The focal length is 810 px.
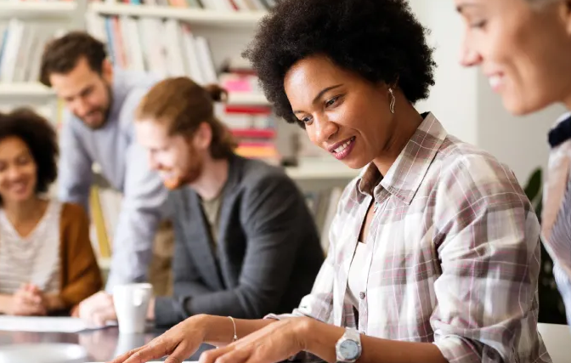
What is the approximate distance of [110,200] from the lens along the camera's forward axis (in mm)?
3500

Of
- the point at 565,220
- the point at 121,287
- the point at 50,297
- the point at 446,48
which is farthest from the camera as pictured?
the point at 446,48

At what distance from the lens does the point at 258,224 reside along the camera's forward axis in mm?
2056

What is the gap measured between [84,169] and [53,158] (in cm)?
29

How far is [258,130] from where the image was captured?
11.9 feet

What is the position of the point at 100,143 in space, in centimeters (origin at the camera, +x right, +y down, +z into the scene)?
(-68, -14, 295)

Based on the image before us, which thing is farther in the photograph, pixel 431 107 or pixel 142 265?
pixel 431 107

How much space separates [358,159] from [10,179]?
4.90ft

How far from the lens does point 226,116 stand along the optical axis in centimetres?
359

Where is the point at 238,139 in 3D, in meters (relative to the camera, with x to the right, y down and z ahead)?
(-0.21, -0.19, 3.60)

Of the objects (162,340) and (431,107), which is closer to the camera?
(162,340)

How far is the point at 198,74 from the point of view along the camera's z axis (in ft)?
11.9

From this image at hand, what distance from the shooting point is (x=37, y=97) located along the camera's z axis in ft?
11.5

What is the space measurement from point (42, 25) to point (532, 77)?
316cm

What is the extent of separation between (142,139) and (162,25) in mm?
1440

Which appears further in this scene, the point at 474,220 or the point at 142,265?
the point at 142,265

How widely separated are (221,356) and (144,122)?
52.8 inches

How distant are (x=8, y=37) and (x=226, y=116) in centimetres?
101

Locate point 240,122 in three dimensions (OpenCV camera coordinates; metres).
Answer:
(-0.20, -0.26, 3.61)

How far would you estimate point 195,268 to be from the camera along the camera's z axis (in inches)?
91.5

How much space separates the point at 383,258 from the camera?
1.29m

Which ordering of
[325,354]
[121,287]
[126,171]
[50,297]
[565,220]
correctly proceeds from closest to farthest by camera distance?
[565,220] < [325,354] < [121,287] < [50,297] < [126,171]

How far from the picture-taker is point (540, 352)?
1.19m
